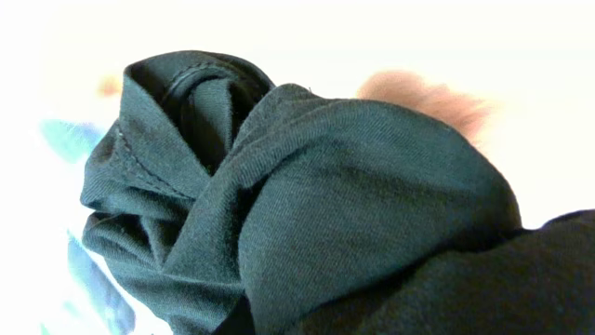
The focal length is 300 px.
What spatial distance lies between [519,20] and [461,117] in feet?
0.222

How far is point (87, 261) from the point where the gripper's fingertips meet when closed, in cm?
47.6

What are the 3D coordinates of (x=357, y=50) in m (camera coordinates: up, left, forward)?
(0.092, -0.050, 0.241)

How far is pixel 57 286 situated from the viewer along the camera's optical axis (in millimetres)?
429

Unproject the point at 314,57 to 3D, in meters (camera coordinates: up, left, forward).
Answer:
(0.094, -0.017, 0.259)

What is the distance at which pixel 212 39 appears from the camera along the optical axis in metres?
0.299

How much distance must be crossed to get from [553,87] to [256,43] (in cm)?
22.9

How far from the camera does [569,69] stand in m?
0.186

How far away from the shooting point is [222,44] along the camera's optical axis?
11.64 inches

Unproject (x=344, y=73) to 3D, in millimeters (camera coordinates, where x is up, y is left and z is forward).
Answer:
(78, -41, 252)

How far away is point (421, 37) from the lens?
0.217 metres

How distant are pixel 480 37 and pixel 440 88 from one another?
40 millimetres

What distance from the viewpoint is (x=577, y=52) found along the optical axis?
0.182 metres

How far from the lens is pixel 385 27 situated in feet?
0.741

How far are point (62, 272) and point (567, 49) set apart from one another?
1.994 ft

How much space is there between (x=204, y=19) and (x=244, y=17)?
1.92 inches

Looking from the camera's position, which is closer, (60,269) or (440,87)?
(440,87)

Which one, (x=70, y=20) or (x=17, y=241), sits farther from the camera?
(x=17, y=241)

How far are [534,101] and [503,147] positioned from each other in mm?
35

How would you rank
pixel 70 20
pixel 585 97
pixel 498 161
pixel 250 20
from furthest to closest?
pixel 70 20 > pixel 250 20 > pixel 498 161 > pixel 585 97

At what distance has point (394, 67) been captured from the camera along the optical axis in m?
0.233

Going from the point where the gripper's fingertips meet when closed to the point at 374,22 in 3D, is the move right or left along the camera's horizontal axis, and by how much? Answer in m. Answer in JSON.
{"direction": "right", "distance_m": 0.061}

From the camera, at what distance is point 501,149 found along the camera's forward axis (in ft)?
0.712

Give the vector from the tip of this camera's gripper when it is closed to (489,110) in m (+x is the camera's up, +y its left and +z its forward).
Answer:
(0.075, -0.139, 0.118)

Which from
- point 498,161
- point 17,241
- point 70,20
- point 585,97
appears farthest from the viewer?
point 17,241

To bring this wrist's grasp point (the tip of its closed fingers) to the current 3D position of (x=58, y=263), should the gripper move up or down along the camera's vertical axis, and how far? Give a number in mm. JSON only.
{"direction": "down", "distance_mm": 108}

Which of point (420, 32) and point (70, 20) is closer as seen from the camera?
point (420, 32)
